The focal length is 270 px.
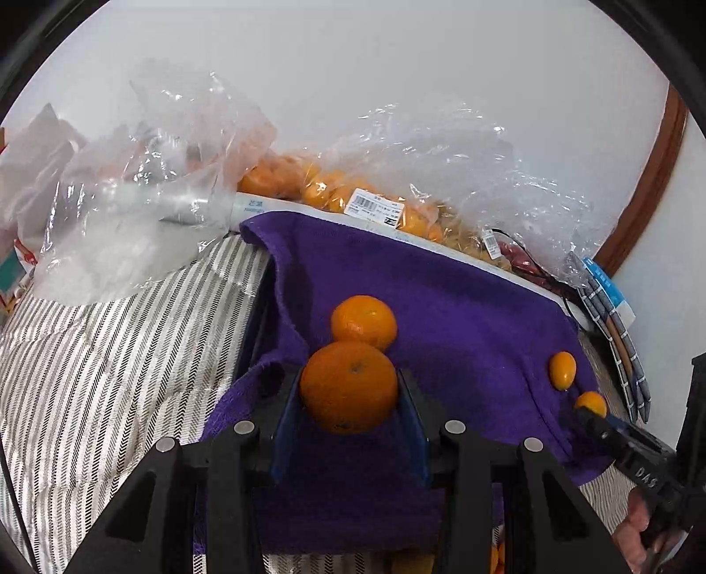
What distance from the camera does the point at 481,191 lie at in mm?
319

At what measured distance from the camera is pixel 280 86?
9.69 inches

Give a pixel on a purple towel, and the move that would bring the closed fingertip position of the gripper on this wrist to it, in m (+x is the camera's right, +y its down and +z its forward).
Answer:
(441, 309), offset (0.082, -0.031, 0.099)

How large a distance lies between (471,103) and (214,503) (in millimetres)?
445

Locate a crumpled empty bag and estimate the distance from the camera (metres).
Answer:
(133, 186), 0.132 metres

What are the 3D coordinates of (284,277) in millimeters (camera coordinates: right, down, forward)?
(-35, -15, 144)

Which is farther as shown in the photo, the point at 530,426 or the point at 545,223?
the point at 545,223

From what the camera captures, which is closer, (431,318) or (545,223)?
(431,318)

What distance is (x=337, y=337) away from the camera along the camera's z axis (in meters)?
0.158

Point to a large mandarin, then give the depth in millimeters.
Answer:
(349,387), 96 millimeters

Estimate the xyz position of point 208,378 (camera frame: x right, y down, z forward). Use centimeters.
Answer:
(-8.0, 4.1, 13.5)

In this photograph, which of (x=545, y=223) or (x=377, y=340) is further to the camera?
(x=545, y=223)

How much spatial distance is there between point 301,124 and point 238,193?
158mm

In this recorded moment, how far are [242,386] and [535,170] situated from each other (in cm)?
51.0

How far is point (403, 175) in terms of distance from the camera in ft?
1.010

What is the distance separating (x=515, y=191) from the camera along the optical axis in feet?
1.056

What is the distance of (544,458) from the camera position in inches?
2.06

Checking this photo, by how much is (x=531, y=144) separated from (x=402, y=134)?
22.9 cm

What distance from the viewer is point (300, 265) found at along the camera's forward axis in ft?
0.640

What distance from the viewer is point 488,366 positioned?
20.1cm
